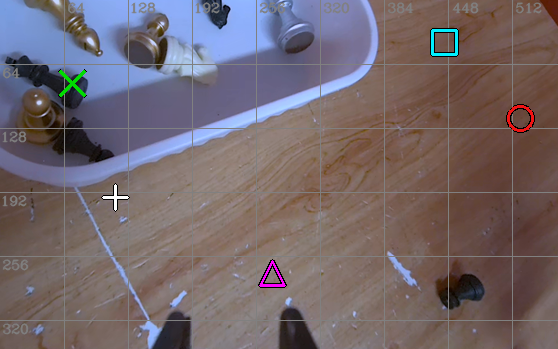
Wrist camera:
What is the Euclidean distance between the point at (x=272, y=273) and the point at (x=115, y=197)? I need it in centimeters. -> 10.6
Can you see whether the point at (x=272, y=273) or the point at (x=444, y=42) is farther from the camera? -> point at (x=444, y=42)
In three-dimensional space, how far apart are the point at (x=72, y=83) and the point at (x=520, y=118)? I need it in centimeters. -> 40.5
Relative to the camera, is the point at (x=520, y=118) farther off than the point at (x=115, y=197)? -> yes
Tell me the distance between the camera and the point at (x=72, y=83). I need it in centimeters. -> 20.5
